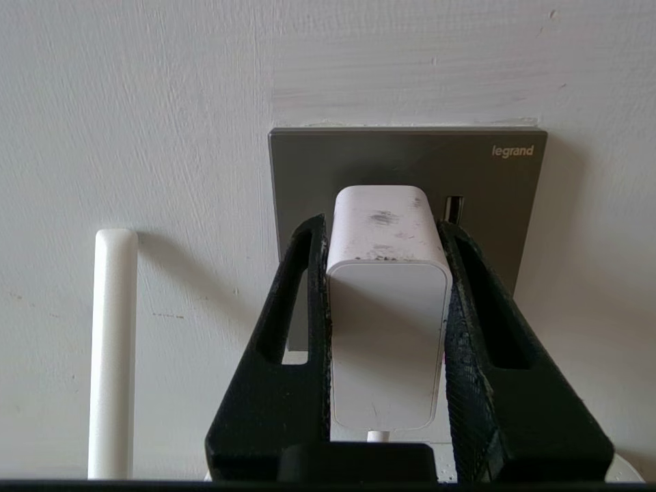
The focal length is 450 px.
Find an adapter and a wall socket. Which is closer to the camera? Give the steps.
Adapter: pixel (383, 301), depth: about 10.5 cm
Wall socket: pixel (493, 178), depth: about 13.8 cm
Comparison: 10.5 < 13.8
Answer: adapter
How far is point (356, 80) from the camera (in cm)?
13.4
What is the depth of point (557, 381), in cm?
7.6
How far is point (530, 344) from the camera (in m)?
0.084
